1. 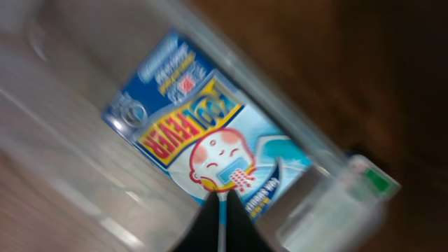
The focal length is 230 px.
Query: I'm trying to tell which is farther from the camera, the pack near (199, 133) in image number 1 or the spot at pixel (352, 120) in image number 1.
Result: The spot at pixel (352, 120) in image number 1
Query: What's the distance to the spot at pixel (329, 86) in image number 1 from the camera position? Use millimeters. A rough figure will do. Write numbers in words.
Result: Two hundred thirty-one millimetres
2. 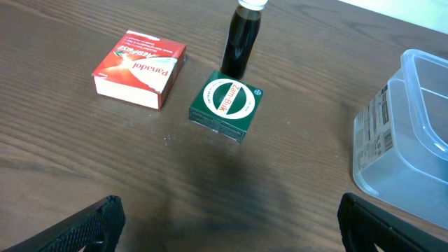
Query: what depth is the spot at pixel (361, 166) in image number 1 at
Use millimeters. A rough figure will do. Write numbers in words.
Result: Two hundred twenty millimetres
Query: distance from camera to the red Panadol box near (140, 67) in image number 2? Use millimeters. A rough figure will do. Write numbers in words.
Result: Two hundred thirty-nine millimetres
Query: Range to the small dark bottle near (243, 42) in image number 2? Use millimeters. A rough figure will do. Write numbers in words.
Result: Two hundred fifty millimetres
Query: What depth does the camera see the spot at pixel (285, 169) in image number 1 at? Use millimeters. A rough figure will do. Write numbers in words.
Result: One hundred ninety-two millimetres
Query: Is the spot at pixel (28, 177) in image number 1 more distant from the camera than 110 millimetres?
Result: Yes
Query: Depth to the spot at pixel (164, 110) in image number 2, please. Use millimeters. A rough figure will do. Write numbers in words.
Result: Two hundred forty-eight millimetres
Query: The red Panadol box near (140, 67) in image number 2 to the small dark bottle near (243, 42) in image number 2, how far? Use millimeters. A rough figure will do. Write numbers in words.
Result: One hundred fifteen millimetres
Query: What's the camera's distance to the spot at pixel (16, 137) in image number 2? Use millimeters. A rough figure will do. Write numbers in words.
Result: Two hundred two millimetres
